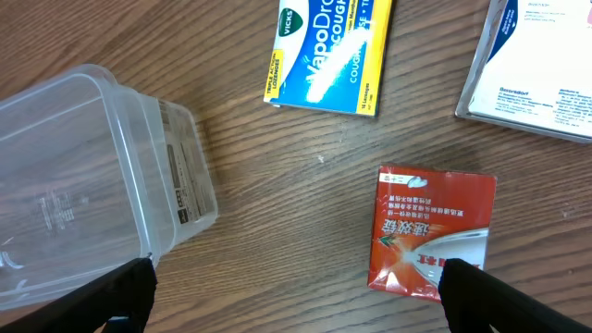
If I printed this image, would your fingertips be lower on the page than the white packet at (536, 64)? yes
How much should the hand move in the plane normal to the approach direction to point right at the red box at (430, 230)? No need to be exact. 0.09 m to the right / 0.05 m down
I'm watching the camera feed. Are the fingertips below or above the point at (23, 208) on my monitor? below
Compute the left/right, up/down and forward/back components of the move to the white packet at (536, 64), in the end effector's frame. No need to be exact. 0.14 m to the right / 0.05 m up / 0.11 m forward
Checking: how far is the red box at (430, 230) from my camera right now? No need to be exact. roughly 0.20 m
